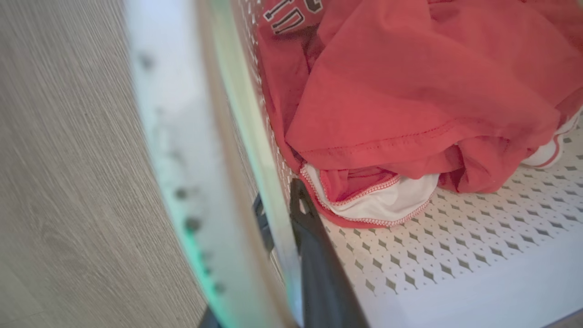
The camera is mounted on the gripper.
Question: Has the spot at pixel (452,198) got more than 10 cm of space between it and the camera?
Answer: Yes

Question: How far back is the spot at pixel (86,233) relative to the spot at pixel (518,209), as seen by the camera in cm? Answer in a sentence.
Answer: It's 6.1 cm farther away.

Question: I want to know how far the spot at pixel (538,183) is from the camera. In cm, please. Answer in a sentence.
Answer: It's roughly 18.2 cm from the lens.

Question: Determine the distance from the spot at pixel (86,233) to the spot at pixel (452,198). In cm, please. Answer in a sentence.
Answer: That's roughly 36.8 cm.

Question: From where this photo was taken, how far away is the spot at pixel (415,175) in cm? Tell me briefly.
Answer: 16.0 cm.

Question: Distance of the spot at pixel (435,207) from the lens in cm? Tell me briefly.
Answer: Estimated at 19.1 cm.

Question: how far away is the spot at pixel (135,168) from the camera in this shot
In cm, please. Tell me briefly.
Answer: About 22.2 cm from the camera.

